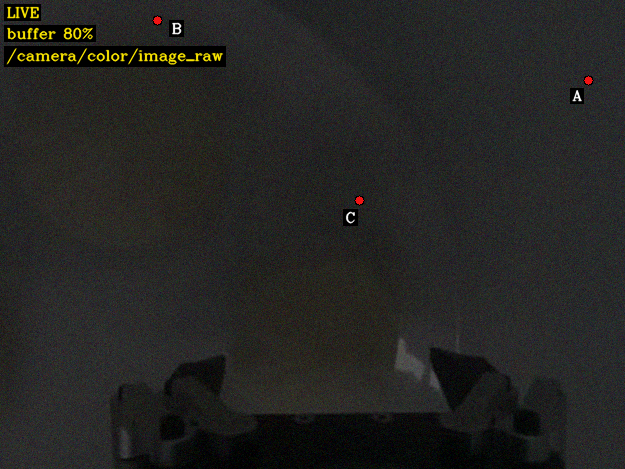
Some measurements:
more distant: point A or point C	Point A
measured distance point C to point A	163 mm
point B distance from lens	208 mm
